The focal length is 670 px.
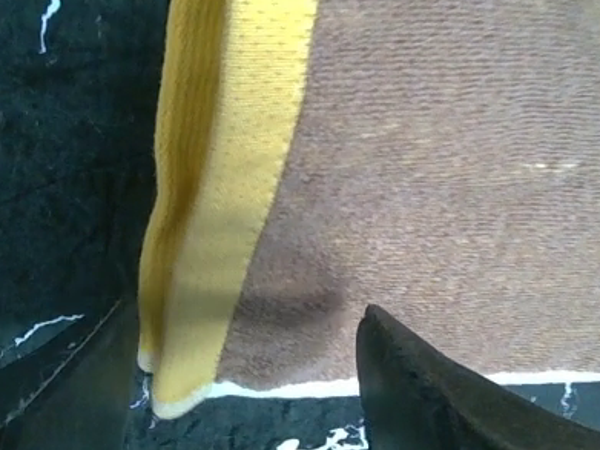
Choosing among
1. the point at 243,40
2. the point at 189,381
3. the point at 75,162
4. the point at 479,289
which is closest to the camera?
the point at 243,40

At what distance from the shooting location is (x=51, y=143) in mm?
128

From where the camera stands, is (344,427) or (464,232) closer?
(464,232)

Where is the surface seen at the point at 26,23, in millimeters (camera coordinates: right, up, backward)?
(-49, 36, -115)

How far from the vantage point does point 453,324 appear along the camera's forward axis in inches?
7.20

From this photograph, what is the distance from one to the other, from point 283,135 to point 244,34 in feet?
0.067

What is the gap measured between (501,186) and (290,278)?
0.055 m

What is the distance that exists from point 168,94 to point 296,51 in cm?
2.6

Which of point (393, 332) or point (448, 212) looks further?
point (448, 212)

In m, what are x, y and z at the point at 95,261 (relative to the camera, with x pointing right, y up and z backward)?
(-0.045, -0.008, -0.143)

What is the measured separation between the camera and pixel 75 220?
0.450ft

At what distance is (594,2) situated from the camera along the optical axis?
0.482 ft

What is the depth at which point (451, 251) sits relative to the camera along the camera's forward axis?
17.0 cm

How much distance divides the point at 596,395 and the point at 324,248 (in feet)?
0.390

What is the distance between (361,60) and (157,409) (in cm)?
9.8

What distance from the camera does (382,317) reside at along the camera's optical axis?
0.131 m

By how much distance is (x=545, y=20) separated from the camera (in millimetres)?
146

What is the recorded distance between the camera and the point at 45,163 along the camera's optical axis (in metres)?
0.129

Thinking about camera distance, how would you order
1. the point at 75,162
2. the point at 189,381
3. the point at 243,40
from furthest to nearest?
1. the point at 189,381
2. the point at 75,162
3. the point at 243,40

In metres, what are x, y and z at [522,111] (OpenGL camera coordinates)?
(0.050, 0.026, -0.155)

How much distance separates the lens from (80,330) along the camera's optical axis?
118mm

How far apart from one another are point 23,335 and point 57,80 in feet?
0.200
